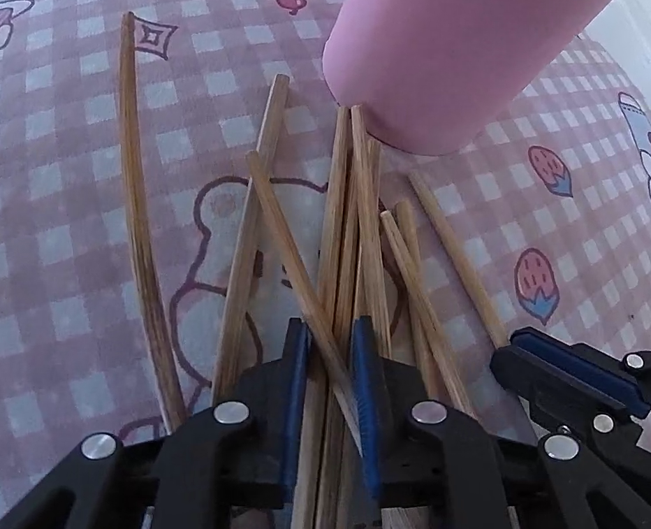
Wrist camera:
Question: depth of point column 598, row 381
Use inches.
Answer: 4.7

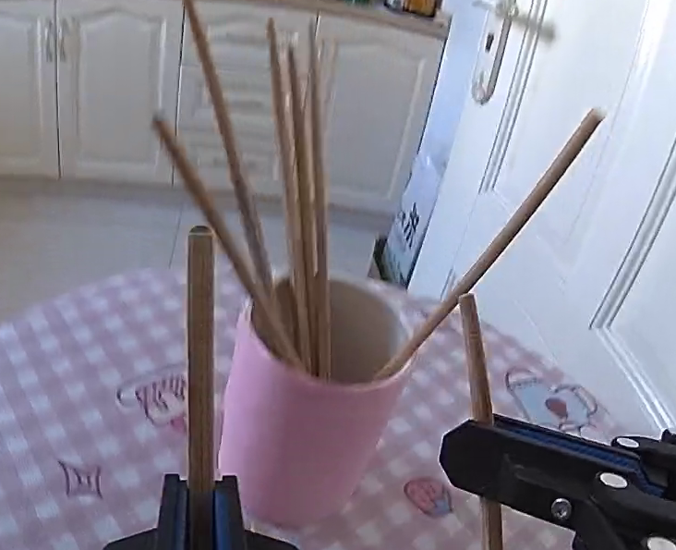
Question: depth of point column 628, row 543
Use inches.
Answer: 3.6

